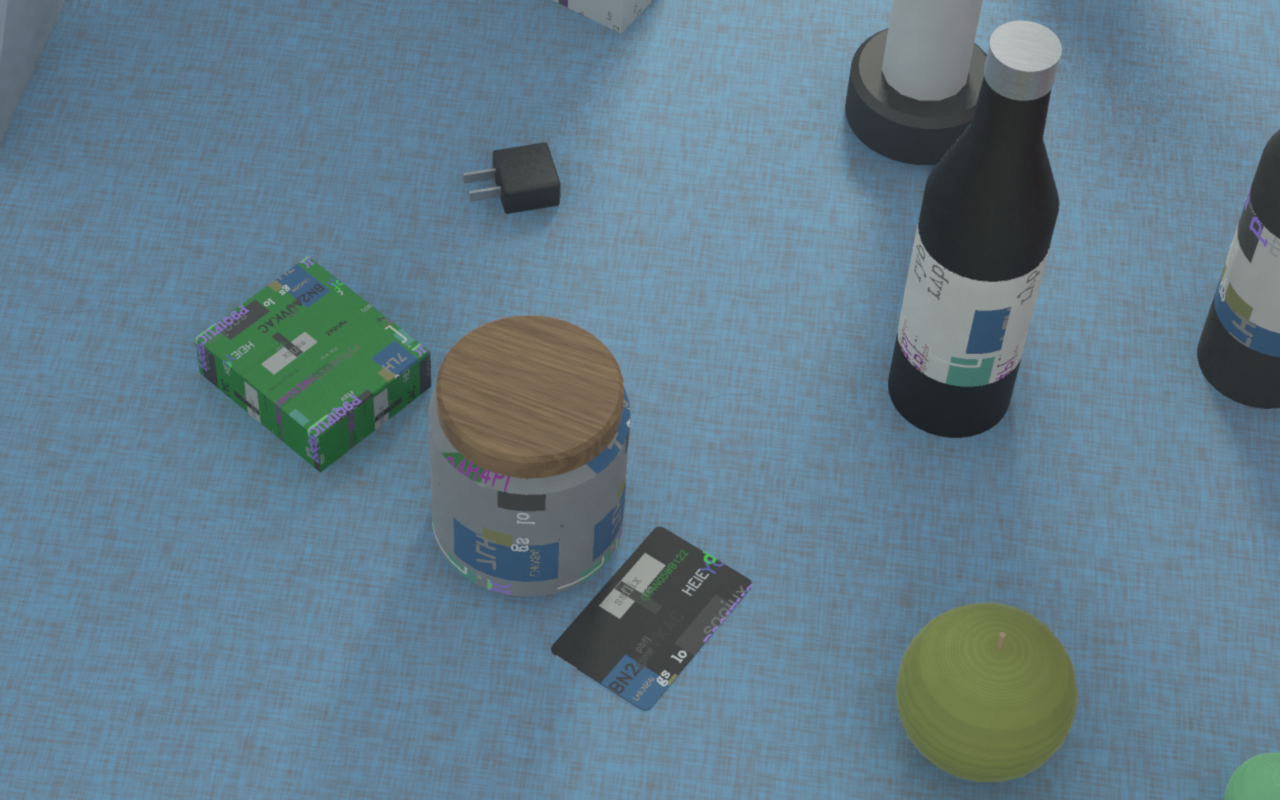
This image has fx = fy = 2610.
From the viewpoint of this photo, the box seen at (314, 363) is 1.22 metres away.
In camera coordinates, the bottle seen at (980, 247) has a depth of 1.14 metres.
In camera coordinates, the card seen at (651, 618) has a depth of 1.18 metres.
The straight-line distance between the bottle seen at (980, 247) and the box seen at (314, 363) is 0.32 metres.
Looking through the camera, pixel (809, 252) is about 1.32 metres away.
